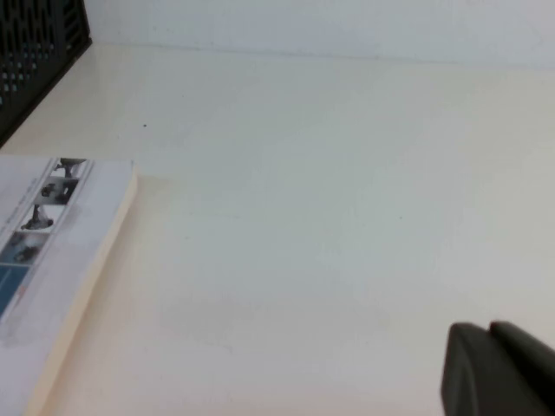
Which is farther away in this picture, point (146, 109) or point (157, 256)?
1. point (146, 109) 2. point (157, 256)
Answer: 1. point (146, 109)
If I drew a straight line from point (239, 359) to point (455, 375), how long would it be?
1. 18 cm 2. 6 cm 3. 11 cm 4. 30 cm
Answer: 1. 18 cm
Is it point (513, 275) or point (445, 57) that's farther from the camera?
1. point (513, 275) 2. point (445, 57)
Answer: 2. point (445, 57)
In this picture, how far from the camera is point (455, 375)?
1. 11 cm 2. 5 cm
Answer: 1. 11 cm
